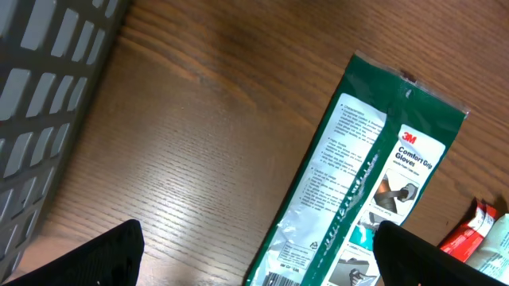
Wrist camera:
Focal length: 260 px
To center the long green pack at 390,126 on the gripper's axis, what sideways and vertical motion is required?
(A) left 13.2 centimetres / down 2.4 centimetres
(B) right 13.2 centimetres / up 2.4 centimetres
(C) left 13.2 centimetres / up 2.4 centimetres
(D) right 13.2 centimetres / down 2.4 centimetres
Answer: D
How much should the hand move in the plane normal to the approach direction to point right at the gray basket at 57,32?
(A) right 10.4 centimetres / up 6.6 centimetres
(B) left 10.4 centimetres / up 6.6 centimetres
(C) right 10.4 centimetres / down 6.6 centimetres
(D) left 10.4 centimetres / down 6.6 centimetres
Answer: B
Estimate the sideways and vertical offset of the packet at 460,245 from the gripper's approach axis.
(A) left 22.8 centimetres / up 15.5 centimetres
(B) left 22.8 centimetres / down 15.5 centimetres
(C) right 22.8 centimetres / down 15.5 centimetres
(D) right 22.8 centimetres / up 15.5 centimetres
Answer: C
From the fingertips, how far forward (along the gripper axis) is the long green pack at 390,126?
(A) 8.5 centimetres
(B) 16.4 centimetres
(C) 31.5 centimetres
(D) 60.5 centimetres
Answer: B
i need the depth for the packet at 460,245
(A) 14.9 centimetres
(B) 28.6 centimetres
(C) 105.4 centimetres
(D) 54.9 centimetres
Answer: B
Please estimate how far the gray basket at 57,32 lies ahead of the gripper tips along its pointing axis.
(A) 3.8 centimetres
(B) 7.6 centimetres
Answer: B
